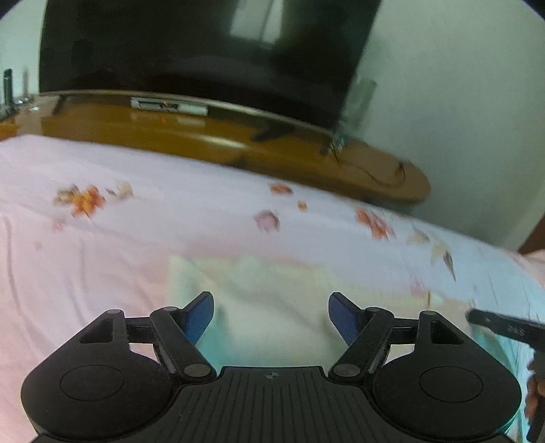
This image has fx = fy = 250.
(1) I need to know: is the bed at <102, 266> nearer the camera than point <56, 193> is? Reply YES or NO.
Solution: YES.
(2) Find the depth of the pale cream garment at <273, 307>. Report lengths in metres.
Solution: 0.211 m.
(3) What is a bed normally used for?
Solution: Sleeping or resting on
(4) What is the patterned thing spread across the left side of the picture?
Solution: A pink floral bedsheet
(5) Is the spot at <191, 44> nearer to the point the photo was taken from than point <255, 371>? Reply YES or NO.
Solution: NO.
(6) does the spot at <238, 143> exceed 0.3 m in distance from the camera
Reply YES or NO.
Solution: YES.
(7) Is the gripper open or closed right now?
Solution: It's open
